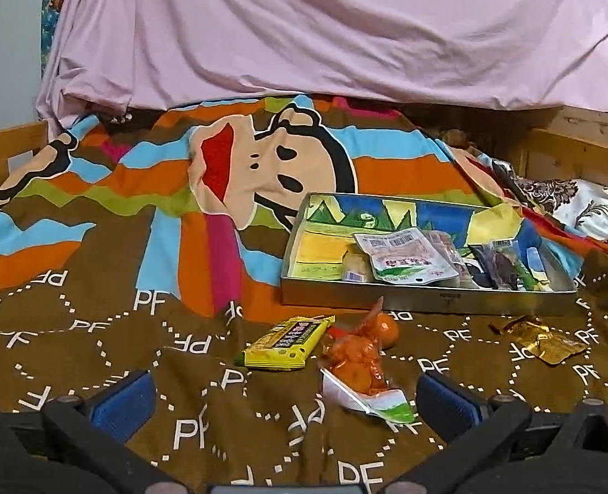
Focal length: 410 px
- camera to the tray at (425, 298) distance pls
- 419 millimetres
- Between the spot at pixel (410, 149) and the tray at (425, 298), how far is it?
- 412 millimetres
- Is the spot at pixel (408, 352) nearer the camera than the spot at pixel (562, 290), or is it the reverse?
- The spot at pixel (408, 352)
- How far is the spot at pixel (254, 98) beyond the spot at pixel (602, 191) as seen from the camera?
- 246 millimetres
- Checking: how far is the spot at pixel (34, 84) from my camera right now?
- 971 millimetres
- What's the range from the camera to the spot at pixel (37, 173)?
- 550 millimetres
- The spot at pixel (410, 149) is less than 1000 millimetres from camera, true?
- Yes
